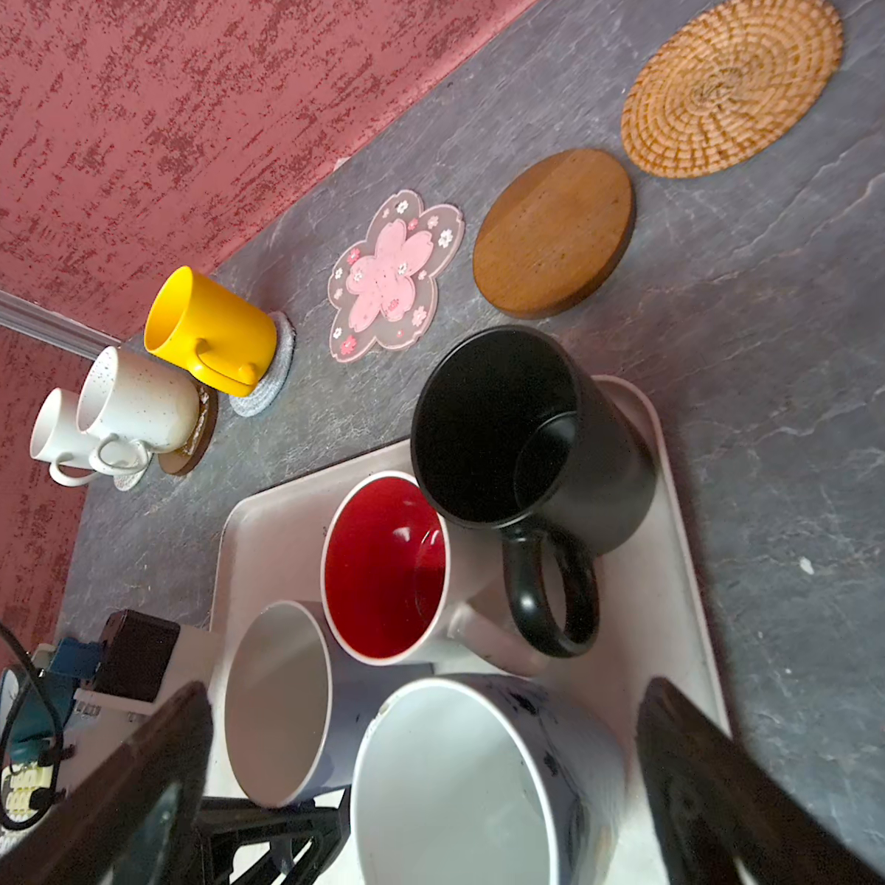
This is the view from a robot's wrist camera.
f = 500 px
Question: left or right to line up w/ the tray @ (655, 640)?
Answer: right

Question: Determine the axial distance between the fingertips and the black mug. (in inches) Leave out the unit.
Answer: 7.3

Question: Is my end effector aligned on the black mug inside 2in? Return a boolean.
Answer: false

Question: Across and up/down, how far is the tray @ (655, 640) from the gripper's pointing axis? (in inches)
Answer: right: 4.3, down: 3.7

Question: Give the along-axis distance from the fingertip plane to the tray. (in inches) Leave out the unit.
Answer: 4.1

